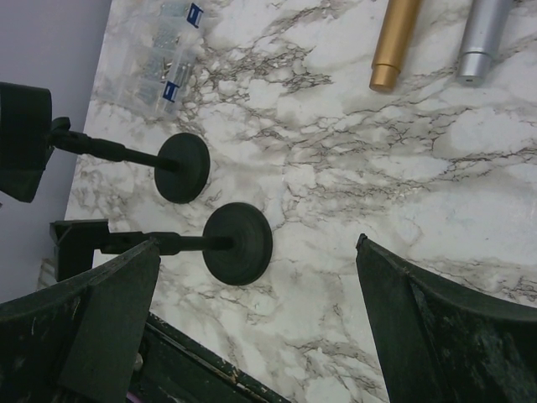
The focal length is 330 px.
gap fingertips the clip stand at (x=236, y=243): 11 in
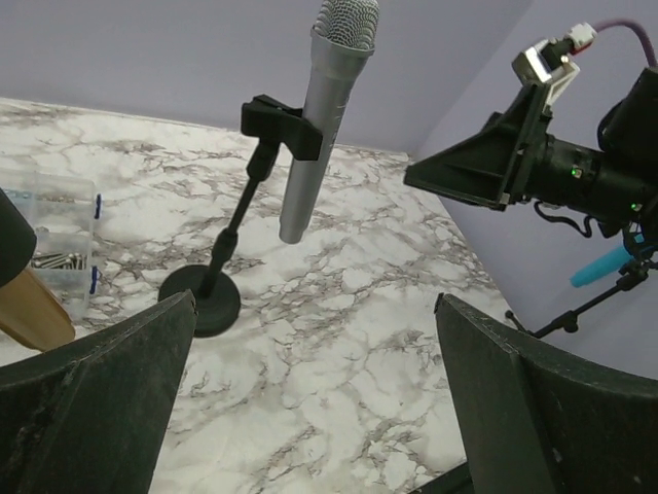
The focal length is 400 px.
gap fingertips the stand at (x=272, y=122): 10 in
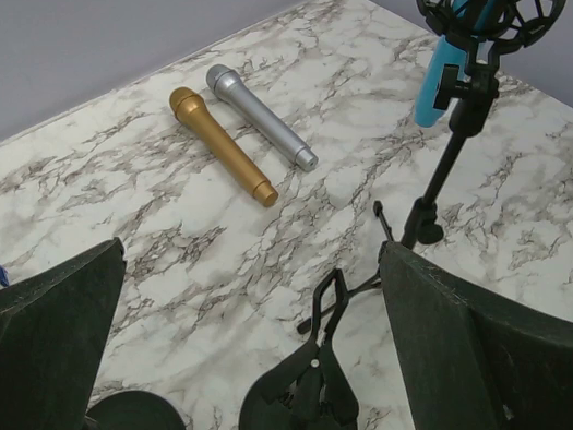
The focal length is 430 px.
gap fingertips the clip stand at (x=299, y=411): 4 in
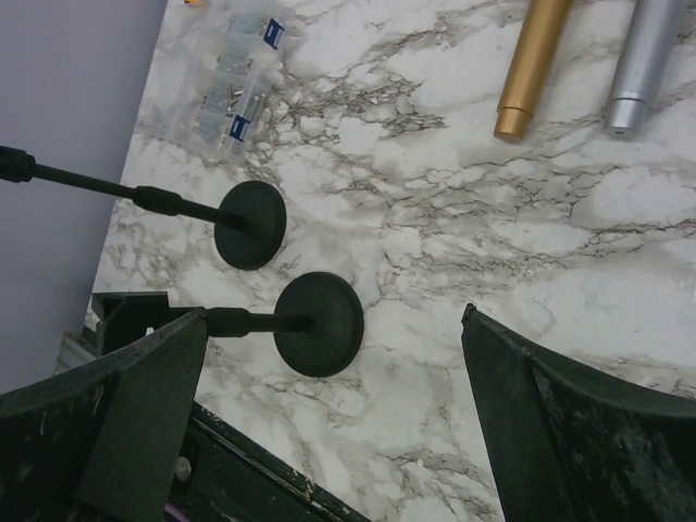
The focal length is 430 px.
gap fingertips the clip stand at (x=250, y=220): 15 in
